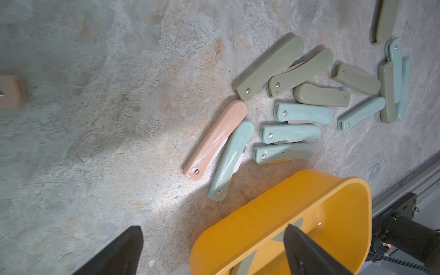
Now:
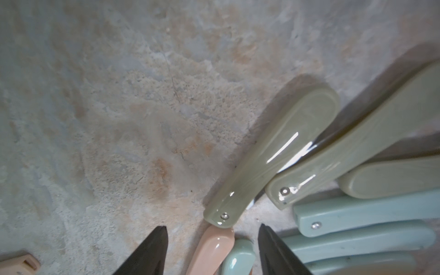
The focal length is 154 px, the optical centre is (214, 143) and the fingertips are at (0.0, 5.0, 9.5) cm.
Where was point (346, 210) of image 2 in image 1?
[297, 106]
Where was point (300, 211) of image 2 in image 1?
[279, 103]
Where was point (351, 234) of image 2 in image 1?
[297, 123]
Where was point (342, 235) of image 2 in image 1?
[293, 125]
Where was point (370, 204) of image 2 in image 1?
[306, 105]
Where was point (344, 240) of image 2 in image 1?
[293, 127]
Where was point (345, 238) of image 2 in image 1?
[294, 124]
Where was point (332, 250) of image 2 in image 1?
[287, 133]
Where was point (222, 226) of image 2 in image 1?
[243, 98]
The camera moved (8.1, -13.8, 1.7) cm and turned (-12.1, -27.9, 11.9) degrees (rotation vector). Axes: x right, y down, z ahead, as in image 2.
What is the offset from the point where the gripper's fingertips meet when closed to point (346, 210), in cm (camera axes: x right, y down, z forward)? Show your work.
Same point in image 1: (297, 106)
Lens distortion: small
With the camera's turn undone = (297, 106) rotated by (12.1, 27.9, -11.9) degrees = (444, -9)
Parallax in y = -9 − 210 = -219 px
Pixels from centre = -9 − 143 = -152 px
Depth = (focal length × move down − pixels from centre × move ahead) / parallax = (154 × (-13.8) − (-152) × 1.7) / (-219) = (-2125.2 − (-258.4)) / (-219) = -1866.8 / (-219) = 8.5 cm
Right of the camera ≈ 7.3 cm
Down from the camera ≈ 3.4 cm
Offset = (right, down, depth) − fingertips = (7.3, 3.4, 8.5) − (0.0, 5.0, 9.5) = (7.3, -1.6, -1.0) cm
Between the fingers? no
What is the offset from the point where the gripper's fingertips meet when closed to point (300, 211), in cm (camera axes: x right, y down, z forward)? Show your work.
Same point in image 1: (279, 103)
Lens distortion: small
With the camera's turn undone = (279, 103) rotated by (12.1, 27.9, -11.9) degrees = (398, 4)
Parallax in y = 4 − 211 = -207 px
Pixels from centre = 4 − 143 = -139 px
Depth = (focal length × move down − pixels from centre × move ahead) / parallax = (154 × (-13.8) − (-139) × 1.7) / (-207) = (-2125.2 − (-236.3)) / (-207) = -1888.9 / (-207) = 9.1 cm
Right of the camera ≈ 5.1 cm
Down from the camera ≈ 3.8 cm
Offset = (right, down, depth) − fingertips = (5.1, 3.8, 9.1) − (0.0, 5.0, 9.5) = (5.1, -1.2, -0.4) cm
Between the fingers? no
